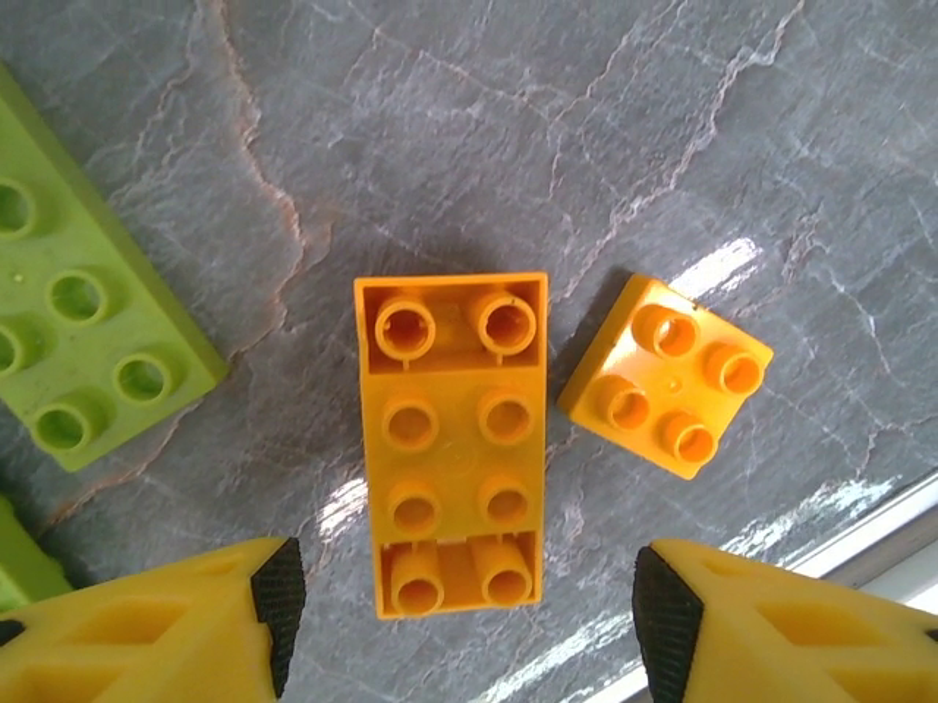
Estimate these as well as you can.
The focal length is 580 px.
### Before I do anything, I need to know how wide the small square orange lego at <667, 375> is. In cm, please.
Best guess: 3.3 centimeters.

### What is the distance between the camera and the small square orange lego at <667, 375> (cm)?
It's roughly 11.2 centimeters from the lens.

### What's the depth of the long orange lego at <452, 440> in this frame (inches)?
The long orange lego at <452, 440> sits about 3.9 inches away.

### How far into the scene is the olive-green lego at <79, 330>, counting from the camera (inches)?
Around 3.7 inches.

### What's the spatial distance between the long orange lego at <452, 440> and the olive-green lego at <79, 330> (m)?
Close to 0.065 meters.

